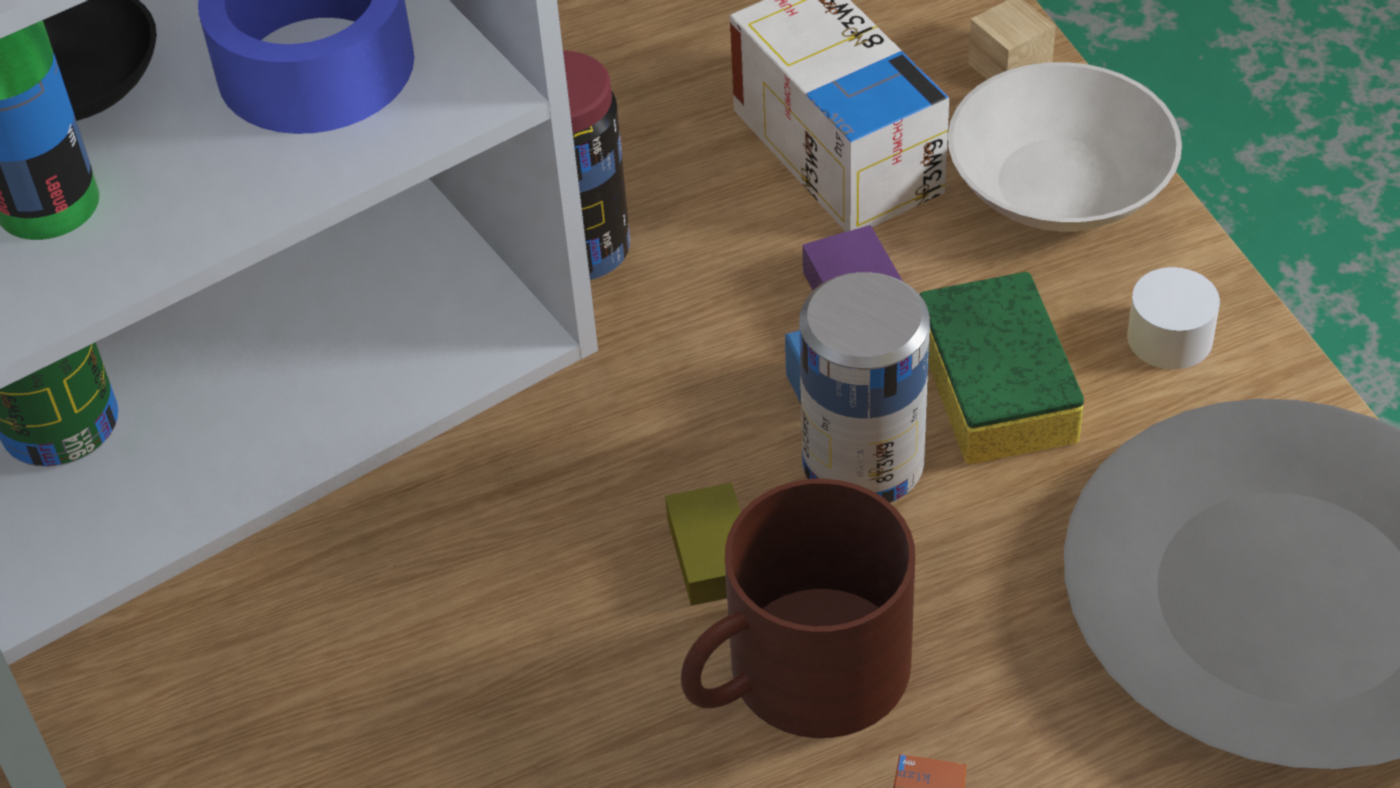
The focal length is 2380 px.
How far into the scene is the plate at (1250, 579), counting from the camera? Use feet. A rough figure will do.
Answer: Maybe 4 ft.
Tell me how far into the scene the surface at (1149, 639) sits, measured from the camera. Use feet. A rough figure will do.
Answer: It's roughly 4 ft from the lens.
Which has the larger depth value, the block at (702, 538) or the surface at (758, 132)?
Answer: The farther one is the surface at (758, 132).
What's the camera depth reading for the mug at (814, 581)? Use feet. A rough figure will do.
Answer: Around 4 ft.
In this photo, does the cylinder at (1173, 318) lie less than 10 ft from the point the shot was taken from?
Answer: yes
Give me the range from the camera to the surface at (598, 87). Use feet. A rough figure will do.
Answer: Depth: 4 ft.
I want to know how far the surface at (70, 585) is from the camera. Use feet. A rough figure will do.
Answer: Maybe 4 ft.
